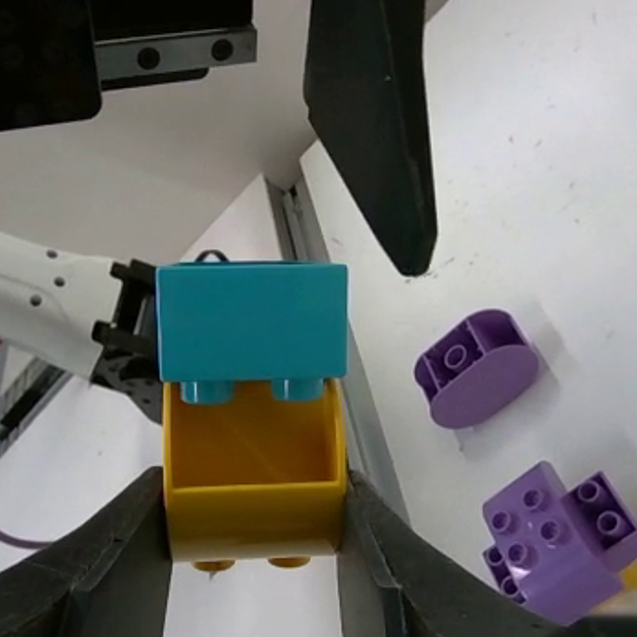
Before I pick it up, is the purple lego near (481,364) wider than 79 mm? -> no
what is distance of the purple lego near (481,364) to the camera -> approximately 36.2 cm
